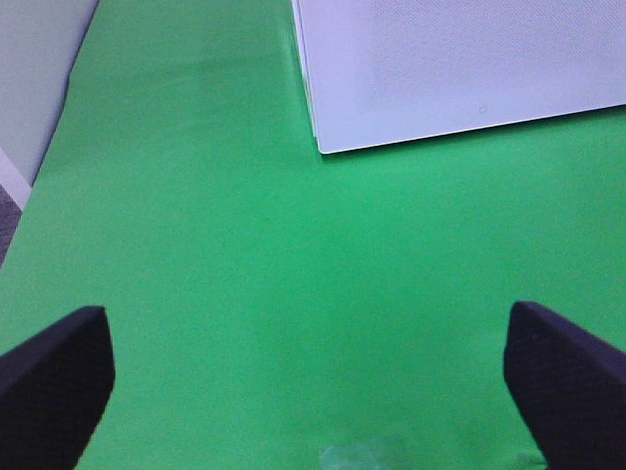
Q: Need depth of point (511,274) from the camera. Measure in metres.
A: Roughly 0.420 m.
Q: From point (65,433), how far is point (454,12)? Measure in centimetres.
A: Roughly 43.8 cm.
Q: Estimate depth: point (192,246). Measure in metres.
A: Roughly 0.487 m.
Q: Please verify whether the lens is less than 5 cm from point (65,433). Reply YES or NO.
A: NO.
